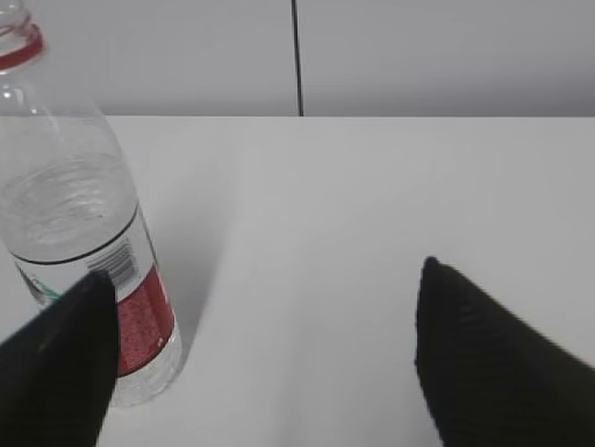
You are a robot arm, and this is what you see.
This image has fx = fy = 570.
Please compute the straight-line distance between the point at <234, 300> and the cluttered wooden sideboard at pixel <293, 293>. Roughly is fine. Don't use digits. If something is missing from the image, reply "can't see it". can't see it
Is the point at <438, 121> more than 80 centimetres from where the picture was taken? no
How much is the distance from the point at <109, 291> to the bottle at pixel <66, 208>? Roughly is fine. Don't use digits. If something is missing from the image, reply "can't see it". fourteen centimetres
